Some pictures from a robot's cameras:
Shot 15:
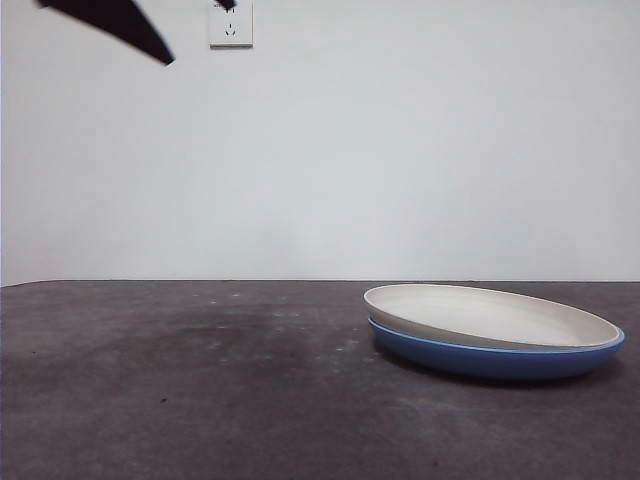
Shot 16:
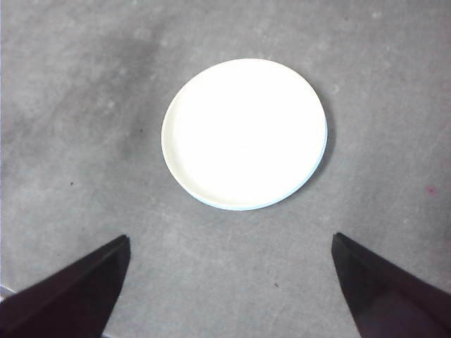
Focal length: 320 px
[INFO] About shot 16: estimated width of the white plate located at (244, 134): 8.1 inches
